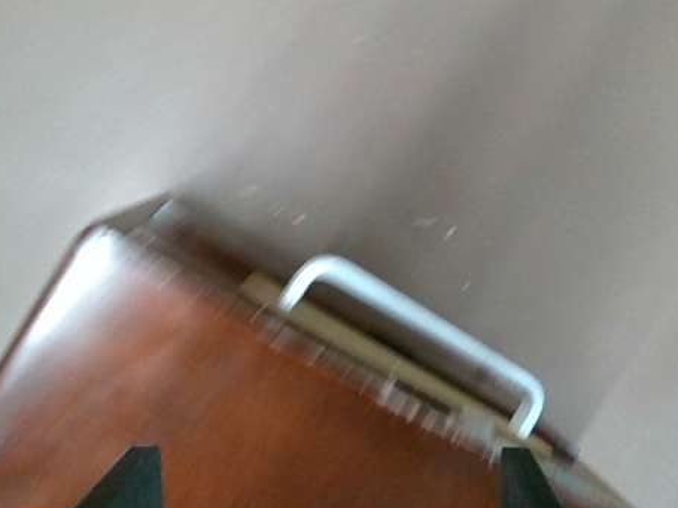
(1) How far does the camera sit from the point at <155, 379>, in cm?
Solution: It's 24.3cm away.
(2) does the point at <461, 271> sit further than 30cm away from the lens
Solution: yes
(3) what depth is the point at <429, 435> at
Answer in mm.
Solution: Somewhere near 266mm.
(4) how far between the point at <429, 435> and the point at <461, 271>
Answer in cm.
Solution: I get 23.3cm.
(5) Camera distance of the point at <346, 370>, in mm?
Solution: The point at <346, 370> sits about 256mm away.
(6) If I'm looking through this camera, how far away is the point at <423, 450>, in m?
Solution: Somewhere near 0.267m.
